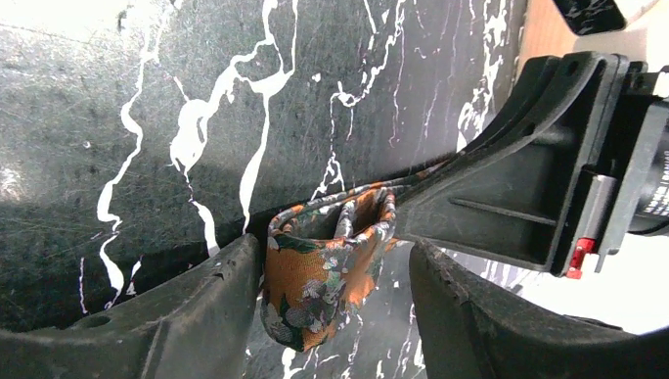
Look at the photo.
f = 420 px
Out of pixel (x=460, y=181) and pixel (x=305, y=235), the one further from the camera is pixel (x=460, y=181).
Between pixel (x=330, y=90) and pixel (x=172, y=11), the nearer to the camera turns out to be pixel (x=172, y=11).
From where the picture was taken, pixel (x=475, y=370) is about 76 millimetres away.
